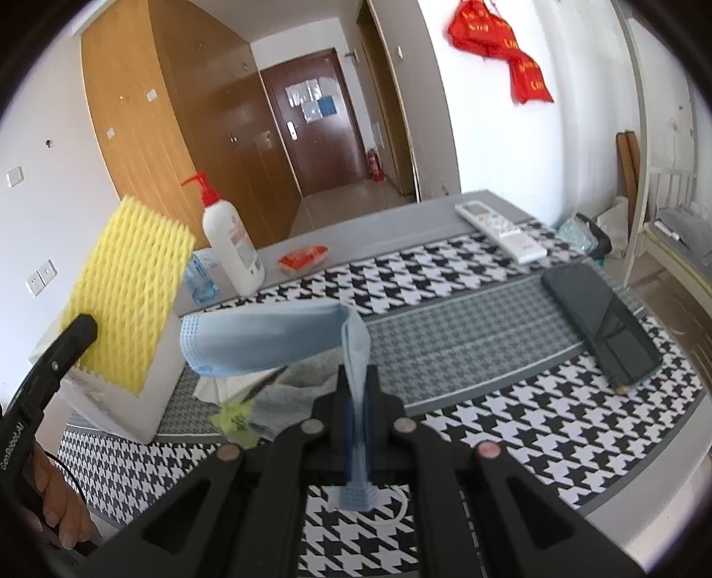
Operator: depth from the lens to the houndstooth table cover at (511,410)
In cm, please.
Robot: Roughly 16.7cm.
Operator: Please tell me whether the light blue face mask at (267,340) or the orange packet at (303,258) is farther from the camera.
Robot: The orange packet, it's more distant.
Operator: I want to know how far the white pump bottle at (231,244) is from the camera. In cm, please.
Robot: I'd estimate 34.4cm.
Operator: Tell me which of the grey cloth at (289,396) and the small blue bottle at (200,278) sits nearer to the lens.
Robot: It looks like the grey cloth is nearer.
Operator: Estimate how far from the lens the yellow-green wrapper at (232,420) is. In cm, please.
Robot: It's 18.3cm away.
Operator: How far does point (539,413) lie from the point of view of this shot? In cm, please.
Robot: 15.6cm from the camera.
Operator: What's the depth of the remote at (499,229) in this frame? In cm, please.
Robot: About 32.2cm.
